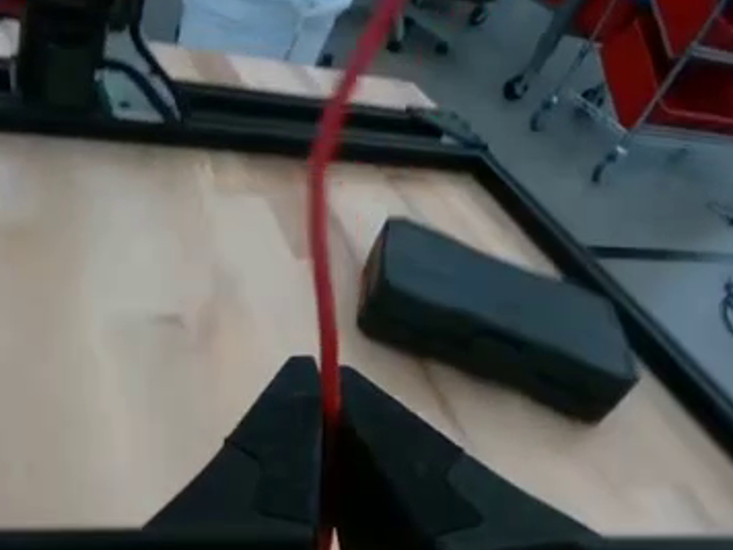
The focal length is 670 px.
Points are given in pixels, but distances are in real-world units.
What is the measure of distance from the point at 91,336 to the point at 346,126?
1.111 feet

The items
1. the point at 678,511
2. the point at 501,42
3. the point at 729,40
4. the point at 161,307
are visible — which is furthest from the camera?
the point at 501,42

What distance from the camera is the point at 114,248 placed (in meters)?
0.365

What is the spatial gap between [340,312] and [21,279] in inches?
7.12

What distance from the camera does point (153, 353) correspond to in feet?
1.045

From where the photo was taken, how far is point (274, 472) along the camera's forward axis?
6.7cm

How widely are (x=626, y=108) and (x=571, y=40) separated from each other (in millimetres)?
714

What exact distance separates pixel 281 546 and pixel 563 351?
0.372 metres

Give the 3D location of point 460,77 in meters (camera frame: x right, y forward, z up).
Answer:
(0.444, 3.392, 0.973)

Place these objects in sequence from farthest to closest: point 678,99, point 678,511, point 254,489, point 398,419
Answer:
point 678,99 → point 678,511 → point 398,419 → point 254,489

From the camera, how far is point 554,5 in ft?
10.811

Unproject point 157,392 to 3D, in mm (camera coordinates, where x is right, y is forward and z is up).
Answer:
(-98, 301, -55)

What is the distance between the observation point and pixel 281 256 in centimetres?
41.9

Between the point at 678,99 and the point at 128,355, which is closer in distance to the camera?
the point at 128,355

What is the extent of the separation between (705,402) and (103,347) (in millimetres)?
370

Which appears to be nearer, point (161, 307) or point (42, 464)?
point (42, 464)

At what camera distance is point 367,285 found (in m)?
0.398

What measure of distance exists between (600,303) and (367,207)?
6.81 inches

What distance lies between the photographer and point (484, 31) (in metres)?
4.189

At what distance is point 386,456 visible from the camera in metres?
0.074

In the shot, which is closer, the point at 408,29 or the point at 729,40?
the point at 729,40

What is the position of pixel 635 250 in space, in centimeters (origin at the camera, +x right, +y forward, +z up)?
(94.4, 256.3, 8.8)

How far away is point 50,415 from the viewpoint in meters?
0.269
